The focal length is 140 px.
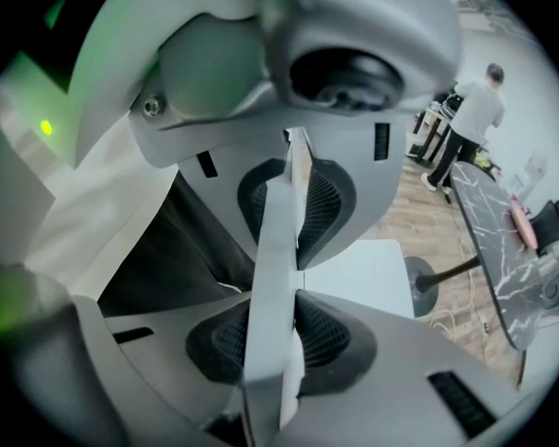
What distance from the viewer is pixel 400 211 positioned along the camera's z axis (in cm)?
100.1

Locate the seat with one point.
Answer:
(359, 277)

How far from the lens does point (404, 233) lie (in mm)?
897

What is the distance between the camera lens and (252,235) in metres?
0.093

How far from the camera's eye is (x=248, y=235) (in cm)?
9.6

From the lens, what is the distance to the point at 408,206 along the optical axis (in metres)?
1.015

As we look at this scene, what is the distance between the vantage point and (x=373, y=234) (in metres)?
0.925
